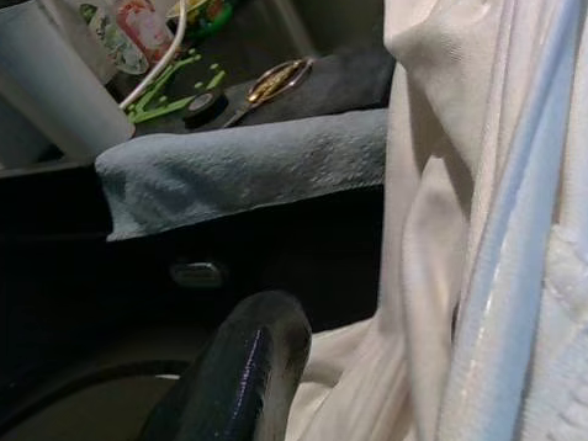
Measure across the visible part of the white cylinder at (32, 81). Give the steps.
Actual size ≈ 10.3 cm
Edge pixels: (13, 104), (67, 43)
Apparent size = √((67 - 13)² + (104 - 43)²) = 81 px
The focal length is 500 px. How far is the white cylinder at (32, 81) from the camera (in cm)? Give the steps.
Distance = focal length × actual size / apparent size = 500 × 10.3 / 81 = 63.6 cm
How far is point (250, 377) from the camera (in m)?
0.07
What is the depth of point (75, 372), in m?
0.39
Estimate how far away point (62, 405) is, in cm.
40.4
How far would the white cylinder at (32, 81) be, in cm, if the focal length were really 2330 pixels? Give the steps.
Distance = focal length × actual size / apparent size = 2330 × 10.3 / 81 = 296.3 cm
